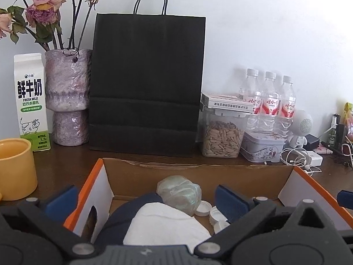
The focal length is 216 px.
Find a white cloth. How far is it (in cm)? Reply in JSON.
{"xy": [165, 225], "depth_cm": 17.6}
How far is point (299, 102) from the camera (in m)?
0.57
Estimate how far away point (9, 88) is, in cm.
59.7
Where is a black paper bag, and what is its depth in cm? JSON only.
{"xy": [147, 82], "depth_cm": 47.4}
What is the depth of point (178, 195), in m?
0.27
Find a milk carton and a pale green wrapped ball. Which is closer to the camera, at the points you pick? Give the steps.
Milk carton: pixel (32, 102), depth ≈ 44.0 cm
Pale green wrapped ball: pixel (178, 194), depth ≈ 26.7 cm
Comparison: 26.7 < 44.0
Answer: pale green wrapped ball
